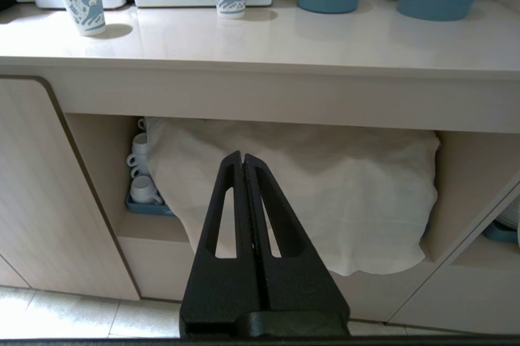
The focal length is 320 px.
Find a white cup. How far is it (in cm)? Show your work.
Location: (143, 191)
Endpoints: (145, 203), (148, 177)
Size in pixels = sqrt((148 - 145)**2 + (203 - 177)**2) = 26 px
Actual size ~ 7.2 cm
Distance from the camera = focal length * actual size / size in pixels = 320 * 7.2 / 26 = 88.6 cm
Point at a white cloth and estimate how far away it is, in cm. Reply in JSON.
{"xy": [353, 172], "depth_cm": 70.9}
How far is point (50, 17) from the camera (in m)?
0.621
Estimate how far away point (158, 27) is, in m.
0.562
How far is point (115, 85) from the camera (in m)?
0.507
